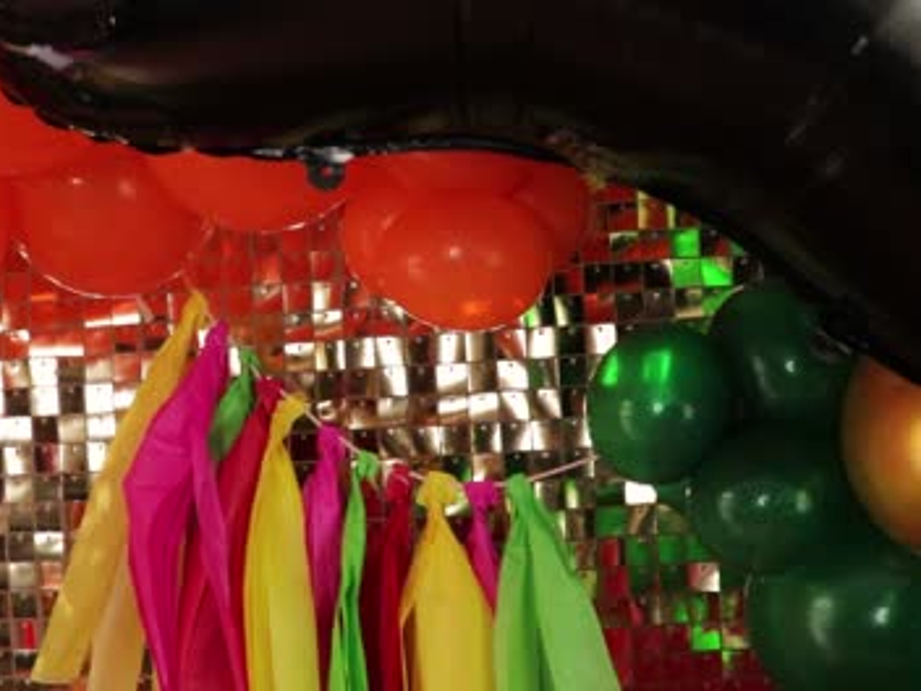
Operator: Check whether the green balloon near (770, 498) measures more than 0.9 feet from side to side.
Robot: no
